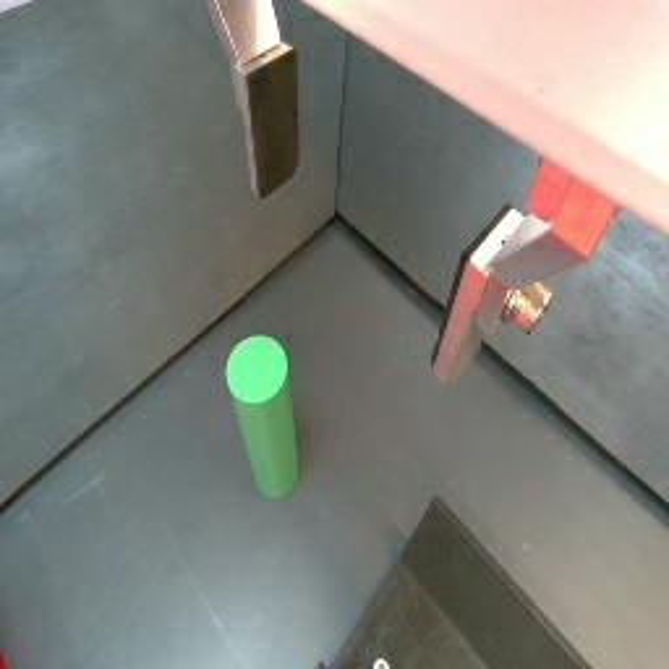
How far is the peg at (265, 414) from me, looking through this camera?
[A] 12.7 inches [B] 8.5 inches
B

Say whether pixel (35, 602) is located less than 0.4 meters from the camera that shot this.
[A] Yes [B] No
A

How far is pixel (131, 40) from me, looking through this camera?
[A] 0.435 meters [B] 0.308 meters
B

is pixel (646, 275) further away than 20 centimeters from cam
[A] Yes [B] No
A

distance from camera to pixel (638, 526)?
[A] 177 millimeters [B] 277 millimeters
B

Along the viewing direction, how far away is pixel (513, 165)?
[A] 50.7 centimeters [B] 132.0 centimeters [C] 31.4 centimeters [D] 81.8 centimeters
C

